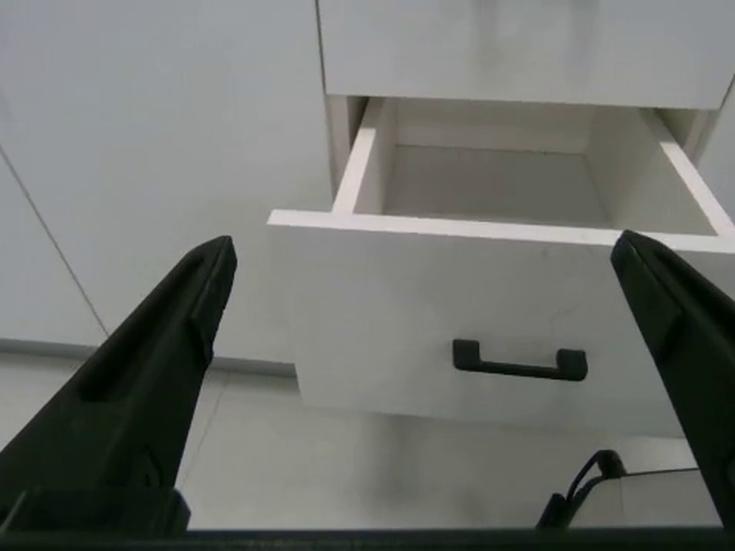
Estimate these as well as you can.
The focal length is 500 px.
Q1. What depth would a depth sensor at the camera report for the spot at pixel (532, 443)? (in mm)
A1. approx. 743 mm

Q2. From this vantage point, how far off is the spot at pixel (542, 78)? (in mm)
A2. approx. 453 mm

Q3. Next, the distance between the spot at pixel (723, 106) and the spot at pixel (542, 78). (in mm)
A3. approx. 171 mm

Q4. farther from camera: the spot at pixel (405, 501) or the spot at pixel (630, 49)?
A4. the spot at pixel (405, 501)

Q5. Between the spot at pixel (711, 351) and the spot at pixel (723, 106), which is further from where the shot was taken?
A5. the spot at pixel (723, 106)

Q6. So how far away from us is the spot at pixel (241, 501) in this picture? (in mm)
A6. approx. 710 mm

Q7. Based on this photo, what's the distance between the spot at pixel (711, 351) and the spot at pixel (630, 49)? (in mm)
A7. approx. 433 mm

